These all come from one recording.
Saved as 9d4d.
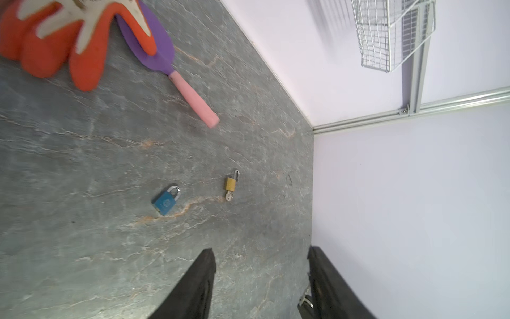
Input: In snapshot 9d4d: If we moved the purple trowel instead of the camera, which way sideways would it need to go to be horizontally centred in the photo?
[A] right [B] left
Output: A
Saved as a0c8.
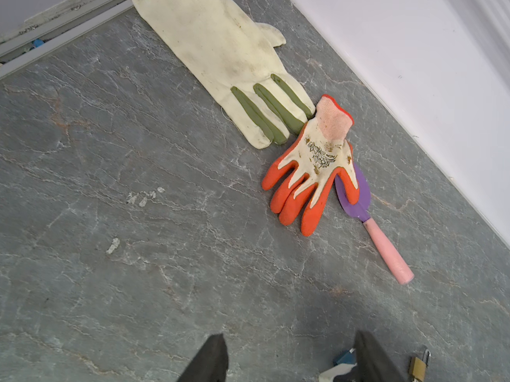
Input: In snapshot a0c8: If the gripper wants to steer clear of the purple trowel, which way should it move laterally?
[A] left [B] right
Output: A
